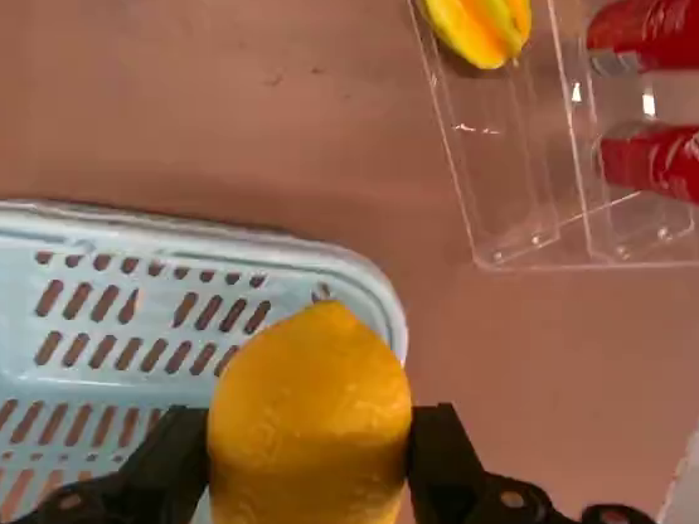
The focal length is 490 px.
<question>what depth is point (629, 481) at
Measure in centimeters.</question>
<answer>60.5</answer>
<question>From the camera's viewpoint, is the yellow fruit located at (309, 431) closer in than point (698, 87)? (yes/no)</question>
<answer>yes</answer>
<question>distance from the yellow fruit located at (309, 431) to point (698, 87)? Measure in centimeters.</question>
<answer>53.5</answer>
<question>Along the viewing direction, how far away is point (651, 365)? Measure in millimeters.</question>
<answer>558</answer>
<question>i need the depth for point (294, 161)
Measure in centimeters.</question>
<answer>41.8</answer>
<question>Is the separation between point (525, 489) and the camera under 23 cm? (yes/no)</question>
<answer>yes</answer>
